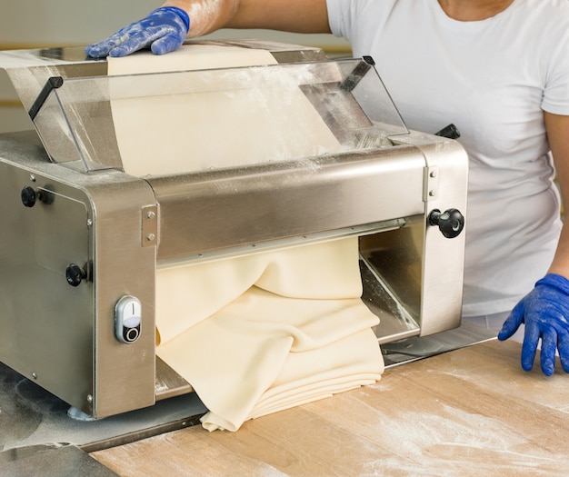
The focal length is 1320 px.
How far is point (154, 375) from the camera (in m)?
1.92
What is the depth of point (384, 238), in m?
2.28
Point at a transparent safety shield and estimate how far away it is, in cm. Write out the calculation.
Location: (215, 116)
Edge pixels: (35, 127), (395, 108)
Span in pixels = sqrt((395 - 35)^2 + (127 - 108)^2) = 361 px
Real span: about 56.6 cm
Depth = focal length * real span / span in pixels = 1320 * 56.6 / 361 = 207.0 cm
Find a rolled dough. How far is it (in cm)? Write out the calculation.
Location: (212, 112)
Edge pixels: (112, 106), (323, 121)
Span in pixels = sqrt((323 - 112)^2 + (121 - 106)^2) = 212 px
Real span: about 33.4 cm
Depth = focal length * real span / span in pixels = 1320 * 33.4 / 212 = 208.0 cm
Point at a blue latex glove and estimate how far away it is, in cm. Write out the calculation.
Location: (146, 34)
Edge pixels: (87, 54), (189, 21)
Span in pixels = sqrt((189 - 87)^2 + (54 - 21)^2) = 107 px
Real span: about 17.9 cm
Depth = focal length * real span / span in pixels = 1320 * 17.9 / 107 = 220.8 cm
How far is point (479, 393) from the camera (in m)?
2.10
